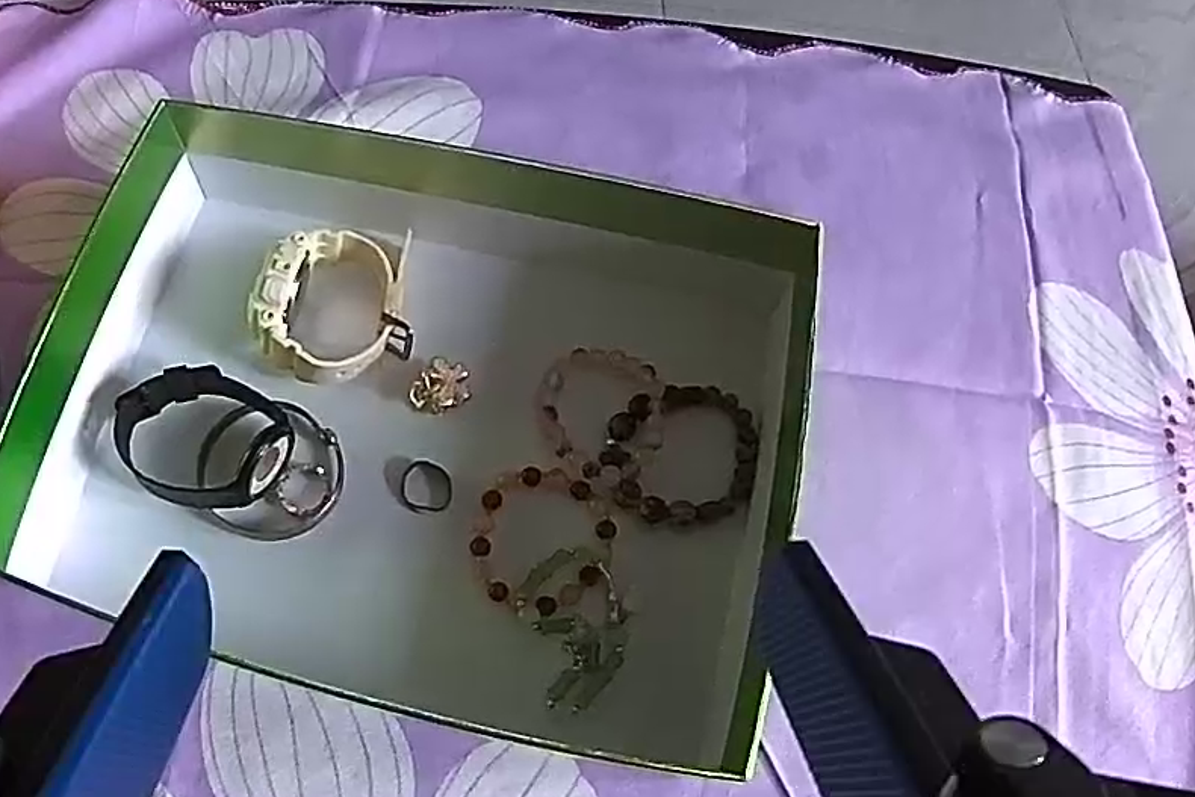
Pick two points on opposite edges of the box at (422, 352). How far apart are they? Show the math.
Actual size ≈ 21.4 cm
Endpoints: (348, 696), (467, 148)
Size in the image = √((467 − 348)² + (696 − 148)²) = 561 px
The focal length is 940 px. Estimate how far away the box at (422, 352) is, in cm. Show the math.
Depth = focal length × actual size / size in the image = 940 × 21.4 / 561 = 35.9 cm
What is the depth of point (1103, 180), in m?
0.439
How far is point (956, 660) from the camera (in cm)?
32.9
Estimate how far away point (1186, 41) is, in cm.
110.8
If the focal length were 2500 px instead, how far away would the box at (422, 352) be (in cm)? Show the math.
Depth = focal length × actual size / size in the image = 2500 × 21.4 / 561 = 95.4 cm
